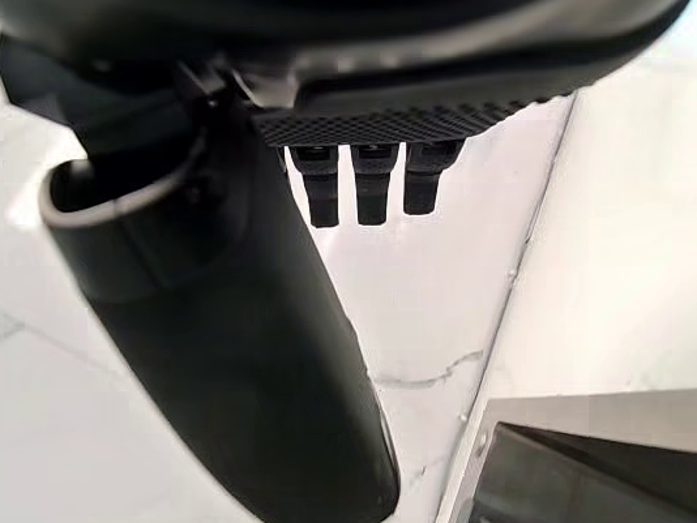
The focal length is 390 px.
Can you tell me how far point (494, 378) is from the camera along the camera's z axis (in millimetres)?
523

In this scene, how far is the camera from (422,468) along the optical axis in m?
0.521

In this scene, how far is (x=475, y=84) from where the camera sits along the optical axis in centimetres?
5.4

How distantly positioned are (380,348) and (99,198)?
21.64 inches

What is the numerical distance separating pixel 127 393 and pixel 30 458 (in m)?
0.124

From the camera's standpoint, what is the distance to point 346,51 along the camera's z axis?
0.153ft

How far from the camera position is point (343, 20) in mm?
43

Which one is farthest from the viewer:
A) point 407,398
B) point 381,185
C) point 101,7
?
point 407,398

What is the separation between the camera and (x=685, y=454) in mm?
174

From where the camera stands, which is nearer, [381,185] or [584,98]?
[381,185]

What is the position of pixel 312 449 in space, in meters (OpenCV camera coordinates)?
(-0.007, 0.034, 0.073)

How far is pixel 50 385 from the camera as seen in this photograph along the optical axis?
0.501 metres

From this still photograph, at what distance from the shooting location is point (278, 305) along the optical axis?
0.199ft

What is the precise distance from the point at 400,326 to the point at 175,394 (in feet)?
1.763

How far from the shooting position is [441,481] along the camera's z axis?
51.3 cm

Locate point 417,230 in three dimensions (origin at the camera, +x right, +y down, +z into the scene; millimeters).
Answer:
(109, -49, 633)

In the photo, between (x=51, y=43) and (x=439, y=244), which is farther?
(x=439, y=244)

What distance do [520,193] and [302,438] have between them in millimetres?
641

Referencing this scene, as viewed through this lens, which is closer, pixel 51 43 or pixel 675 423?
pixel 51 43

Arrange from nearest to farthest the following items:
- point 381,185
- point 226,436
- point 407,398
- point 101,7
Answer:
point 101,7, point 226,436, point 381,185, point 407,398

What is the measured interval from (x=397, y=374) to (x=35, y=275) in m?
0.521

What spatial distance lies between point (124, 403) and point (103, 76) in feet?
1.874

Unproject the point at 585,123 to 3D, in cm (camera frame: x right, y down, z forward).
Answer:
(36.3, -21.2, 60.6)
